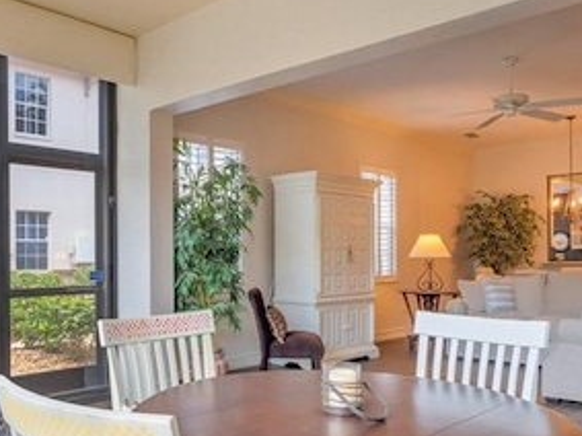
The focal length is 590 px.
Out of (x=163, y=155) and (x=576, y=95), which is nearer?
(x=163, y=155)

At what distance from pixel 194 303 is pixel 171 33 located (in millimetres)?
2259

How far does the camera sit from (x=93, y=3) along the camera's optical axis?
14.1ft

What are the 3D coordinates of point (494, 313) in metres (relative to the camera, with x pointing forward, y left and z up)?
(6.52, -2.11, -1.04)

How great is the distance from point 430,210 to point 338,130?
7.64ft

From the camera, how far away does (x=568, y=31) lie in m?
5.07

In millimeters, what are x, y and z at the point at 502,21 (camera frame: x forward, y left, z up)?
(3261, -1052, 983)

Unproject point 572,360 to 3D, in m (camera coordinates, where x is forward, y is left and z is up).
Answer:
(5.02, -2.24, -1.17)

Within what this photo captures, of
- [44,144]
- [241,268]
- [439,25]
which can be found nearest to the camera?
[439,25]

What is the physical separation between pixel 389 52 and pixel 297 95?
3203 mm

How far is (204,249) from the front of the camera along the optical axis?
5179 mm

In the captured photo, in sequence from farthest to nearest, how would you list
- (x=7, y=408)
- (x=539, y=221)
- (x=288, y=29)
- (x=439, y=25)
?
1. (x=539, y=221)
2. (x=288, y=29)
3. (x=439, y=25)
4. (x=7, y=408)

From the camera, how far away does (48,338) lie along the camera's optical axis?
458 cm

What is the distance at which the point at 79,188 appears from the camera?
4.91 metres

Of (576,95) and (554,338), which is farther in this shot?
(576,95)

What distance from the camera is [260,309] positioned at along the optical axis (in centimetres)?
520

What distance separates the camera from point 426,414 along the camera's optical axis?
1.67 meters

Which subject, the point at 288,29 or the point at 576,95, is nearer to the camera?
the point at 288,29

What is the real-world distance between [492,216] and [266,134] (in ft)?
13.6

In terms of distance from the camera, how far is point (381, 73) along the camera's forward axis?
19.6ft

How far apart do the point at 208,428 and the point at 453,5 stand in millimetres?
2535

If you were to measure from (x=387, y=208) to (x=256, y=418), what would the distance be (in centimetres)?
688

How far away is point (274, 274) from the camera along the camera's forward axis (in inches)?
258
